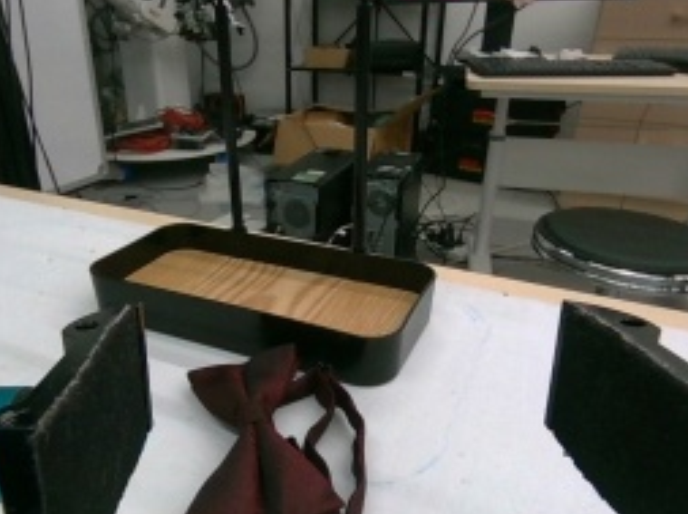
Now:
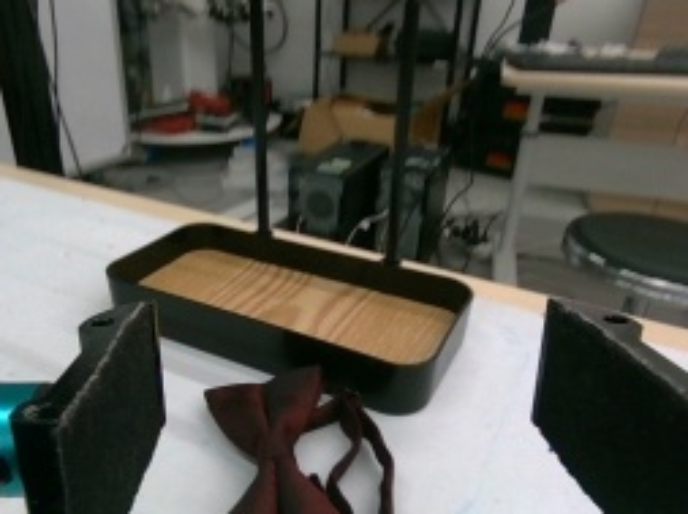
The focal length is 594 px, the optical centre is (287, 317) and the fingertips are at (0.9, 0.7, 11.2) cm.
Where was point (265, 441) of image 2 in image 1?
[245, 409]
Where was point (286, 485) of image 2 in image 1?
[266, 445]
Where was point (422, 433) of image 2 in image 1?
[392, 401]
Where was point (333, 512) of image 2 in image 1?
[309, 466]
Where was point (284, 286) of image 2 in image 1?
[259, 278]
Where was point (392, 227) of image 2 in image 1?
[359, 219]
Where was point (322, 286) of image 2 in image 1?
[296, 277]
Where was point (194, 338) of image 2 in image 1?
[177, 328]
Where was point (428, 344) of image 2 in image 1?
[395, 320]
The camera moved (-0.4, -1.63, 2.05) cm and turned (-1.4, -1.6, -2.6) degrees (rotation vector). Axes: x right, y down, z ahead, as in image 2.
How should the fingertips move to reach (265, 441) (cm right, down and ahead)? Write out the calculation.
Match in image 1: (245, 409)
Lens distortion: small
Without the rotation = (245, 409) rotated by (1.4, 1.6, 2.6) degrees = (258, 392)
Disparity in y = 392 − 441 = -49 px
Pixels from centre = 392 − 317 = 75 px
Depth = (focal length × move down − pixels from centre × move ahead) / disparity = (594 × (-1.63) − 75 × 2.05) / (-49) = (-968.22 − 153.75) / (-49) = -1121.97 / (-49) = 22.9 cm
Right of the camera = (x − centre x) × depth / focal length = (265 − 287) × 22.9 / 594 = -0.8 cm
Down from the camera = (y − centre y) × depth / focal length = (441 − 317) × 22.9 / 594 = 4.8 cm
From the fingertips = (right, down, depth) − fingertips = (-0.8, 4.8, 22.9) − (0.9, 0.7, 11.2) = (-1.7, 4.1, 11.7) cm
Is that point where the fingertips would close? no
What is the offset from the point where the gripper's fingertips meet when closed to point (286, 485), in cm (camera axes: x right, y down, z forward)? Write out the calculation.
Match in image 1: (266, 445)
Lens distortion: small
Without the rotation = (266, 445) rotated by (1.4, 1.6, 2.6) degrees = (277, 429)
Disparity in y = 429 − 485 = -56 px
Pixels from centre = 429 − 317 = 112 px
Depth = (focal length × move down − pixels from centre × move ahead) / disparity = (594 × (-1.63) − 112 × 2.05) / (-56) = (-968.22 − 229.6) / (-56) = -1197.82 / (-56) = 21.4 cm
Right of the camera = (x − centre x) × depth / focal length = (286 − 287) × 21.4 / 594 = 0.0 cm
Down from the camera = (y − centre y) × depth / focal length = (485 − 317) × 21.4 / 594 = 6.1 cm
From the fingertips = (right, down, depth) − fingertips = (0.0, 6.1, 21.4) − (0.9, 0.7, 11.2) = (-0.9, 5.4, 10.2) cm
Is that point where the fingertips would close? no
